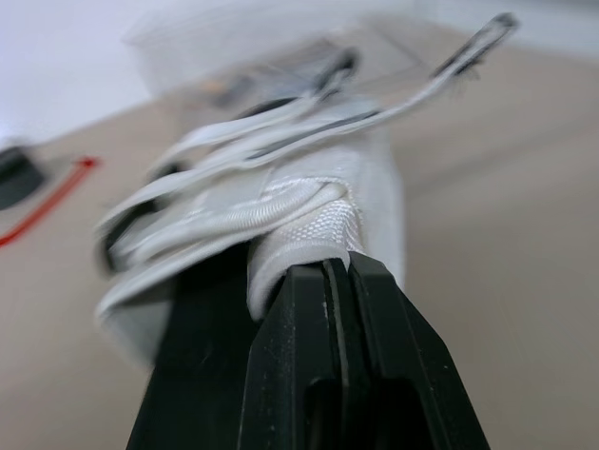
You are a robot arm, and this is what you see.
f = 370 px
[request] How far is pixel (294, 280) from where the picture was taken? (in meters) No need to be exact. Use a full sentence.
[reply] In camera coordinates, pixel (294, 280) has a depth of 0.07 meters.
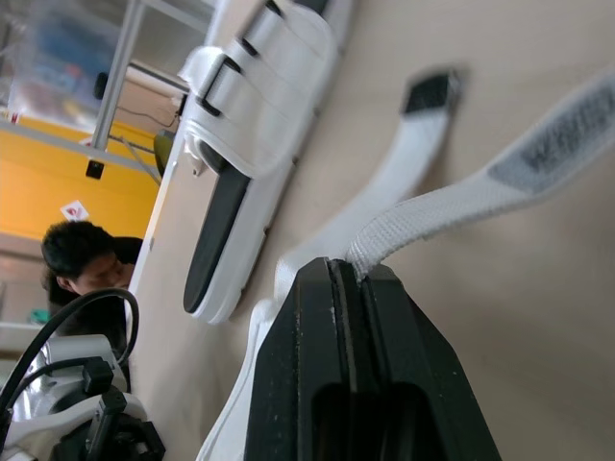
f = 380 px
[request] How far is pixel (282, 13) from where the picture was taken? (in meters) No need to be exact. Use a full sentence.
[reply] In camera coordinates, pixel (282, 13) has a depth of 0.23 meters.
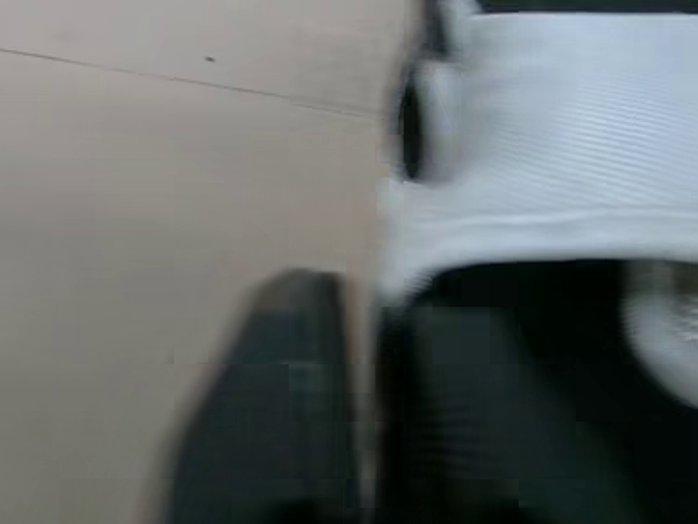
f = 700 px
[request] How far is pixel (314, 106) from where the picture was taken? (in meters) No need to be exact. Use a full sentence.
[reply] In camera coordinates, pixel (314, 106) has a depth of 0.19 meters.
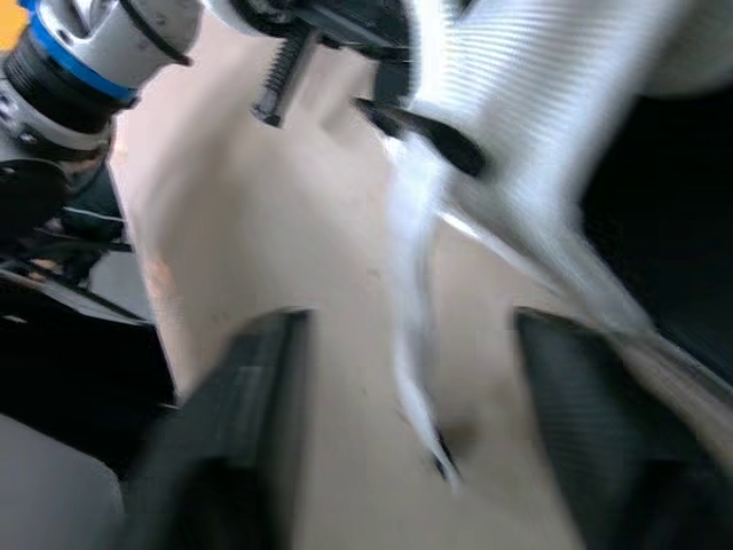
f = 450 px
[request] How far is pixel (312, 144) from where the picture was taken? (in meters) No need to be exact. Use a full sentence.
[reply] In camera coordinates, pixel (312, 144) has a depth of 0.23 meters.
